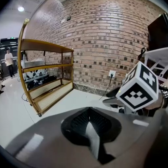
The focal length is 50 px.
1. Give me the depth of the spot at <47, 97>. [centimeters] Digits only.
44
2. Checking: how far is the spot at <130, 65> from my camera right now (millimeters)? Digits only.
480
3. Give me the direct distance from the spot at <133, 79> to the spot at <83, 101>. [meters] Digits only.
0.65
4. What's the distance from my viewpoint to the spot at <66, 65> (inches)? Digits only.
25
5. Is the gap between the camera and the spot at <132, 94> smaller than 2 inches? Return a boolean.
false
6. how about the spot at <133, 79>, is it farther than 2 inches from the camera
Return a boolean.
true
